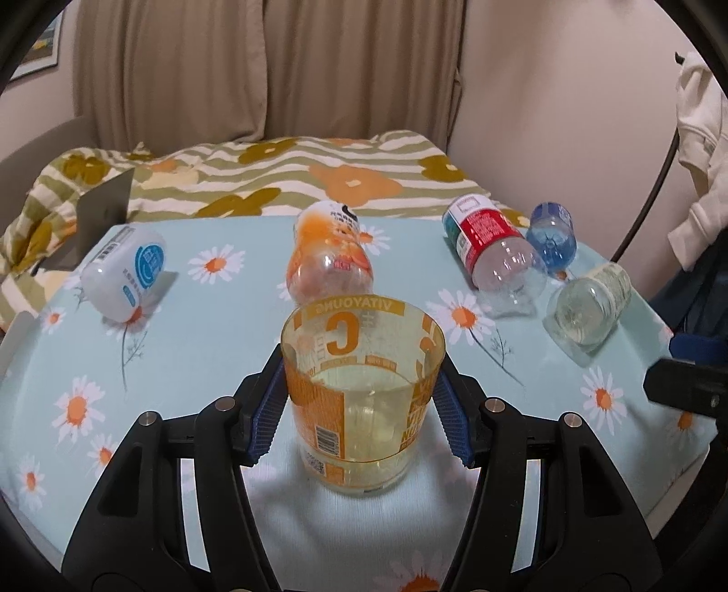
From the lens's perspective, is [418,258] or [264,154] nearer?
[418,258]

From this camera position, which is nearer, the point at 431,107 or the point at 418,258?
the point at 418,258

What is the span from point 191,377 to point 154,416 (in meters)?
0.111

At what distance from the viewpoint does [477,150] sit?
1.113m

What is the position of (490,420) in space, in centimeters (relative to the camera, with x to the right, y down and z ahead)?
(3.7, 4.1, 6.8)

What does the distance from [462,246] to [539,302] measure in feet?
0.330

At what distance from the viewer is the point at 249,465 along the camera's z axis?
0.062 meters

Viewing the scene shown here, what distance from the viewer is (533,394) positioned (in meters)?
0.166

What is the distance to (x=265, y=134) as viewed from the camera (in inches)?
48.05

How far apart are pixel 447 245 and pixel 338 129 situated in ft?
4.302

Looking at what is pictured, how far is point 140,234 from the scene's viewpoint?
0.183 meters

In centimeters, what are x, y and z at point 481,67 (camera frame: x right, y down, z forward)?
(55.3, -97.8, 93.8)

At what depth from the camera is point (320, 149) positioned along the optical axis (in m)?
1.010

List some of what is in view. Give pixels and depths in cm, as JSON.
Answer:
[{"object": "daisy-print tablecloth", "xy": [205, 328], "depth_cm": 18.8}, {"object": "yellow-orange cut-bottle cup", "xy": [362, 396], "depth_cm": 7.6}]

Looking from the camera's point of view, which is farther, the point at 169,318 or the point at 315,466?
the point at 169,318

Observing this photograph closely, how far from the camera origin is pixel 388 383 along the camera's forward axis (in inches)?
4.91

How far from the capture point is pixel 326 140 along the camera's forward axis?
116.2 centimetres

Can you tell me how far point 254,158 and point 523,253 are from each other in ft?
3.579
